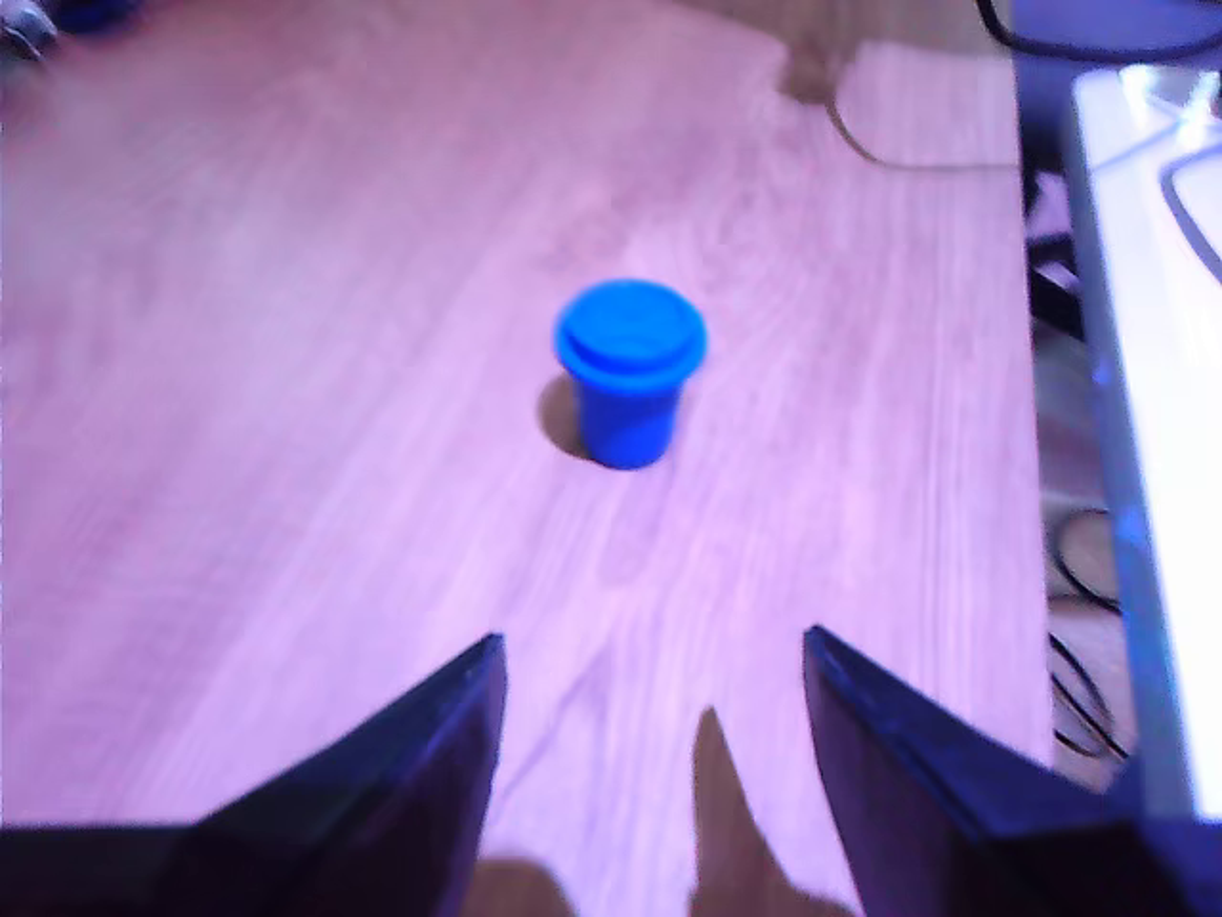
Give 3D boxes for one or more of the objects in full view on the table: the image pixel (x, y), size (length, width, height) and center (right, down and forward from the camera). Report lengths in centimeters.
- blue cup: [629, 348], [3.3, 3.2, 4.0], [0.4, -1.7, 21.6] cm

